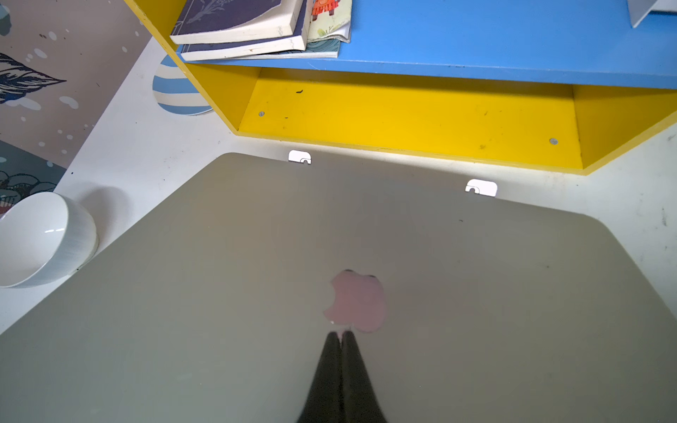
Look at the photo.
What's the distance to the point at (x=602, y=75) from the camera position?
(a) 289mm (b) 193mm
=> b
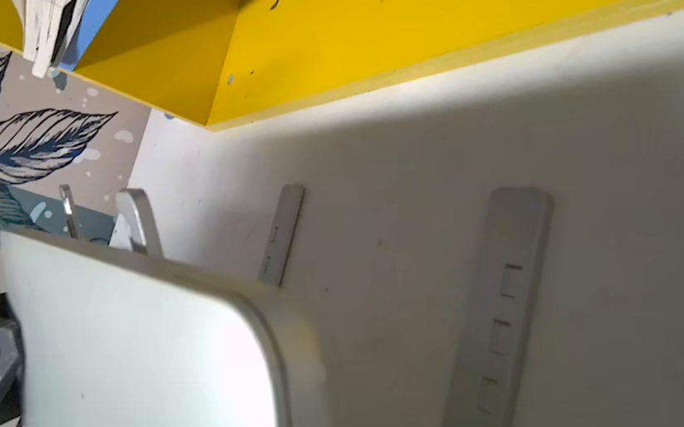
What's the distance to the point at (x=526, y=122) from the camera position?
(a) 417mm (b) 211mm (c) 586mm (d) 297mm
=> b
